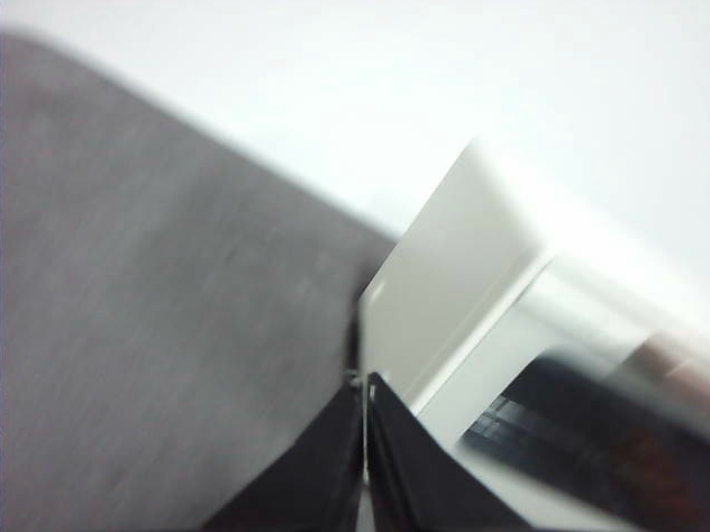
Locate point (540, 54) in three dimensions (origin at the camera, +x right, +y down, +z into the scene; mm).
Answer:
(233, -266, 639)

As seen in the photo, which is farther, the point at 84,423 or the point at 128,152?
the point at 128,152

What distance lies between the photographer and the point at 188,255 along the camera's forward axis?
0.45 meters

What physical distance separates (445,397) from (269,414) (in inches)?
5.12

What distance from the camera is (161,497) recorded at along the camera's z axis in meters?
0.27

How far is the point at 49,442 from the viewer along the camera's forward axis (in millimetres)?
258

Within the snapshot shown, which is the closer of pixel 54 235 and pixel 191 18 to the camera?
pixel 54 235

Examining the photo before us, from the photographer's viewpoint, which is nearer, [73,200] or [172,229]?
[73,200]

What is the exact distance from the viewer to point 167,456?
0.941 ft

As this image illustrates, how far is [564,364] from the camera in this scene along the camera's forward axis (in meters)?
0.28

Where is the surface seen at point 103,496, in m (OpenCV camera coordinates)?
(-0.122, 0.112, 0.251)

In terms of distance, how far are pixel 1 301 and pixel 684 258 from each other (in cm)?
85.6

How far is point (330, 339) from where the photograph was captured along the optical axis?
466 mm

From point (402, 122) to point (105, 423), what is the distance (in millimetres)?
526

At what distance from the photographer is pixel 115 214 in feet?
1.45

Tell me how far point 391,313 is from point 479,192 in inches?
4.51

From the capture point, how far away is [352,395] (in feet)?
0.35

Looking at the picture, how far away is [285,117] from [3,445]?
0.53 m

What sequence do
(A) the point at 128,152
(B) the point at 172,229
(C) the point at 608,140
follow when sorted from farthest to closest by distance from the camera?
(C) the point at 608,140
(A) the point at 128,152
(B) the point at 172,229

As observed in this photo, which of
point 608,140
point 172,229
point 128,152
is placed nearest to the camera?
point 172,229

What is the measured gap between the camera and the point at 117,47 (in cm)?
64.7

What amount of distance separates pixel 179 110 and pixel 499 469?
58.9cm

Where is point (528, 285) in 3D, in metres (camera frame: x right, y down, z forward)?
(0.087, 0.010, 0.255)
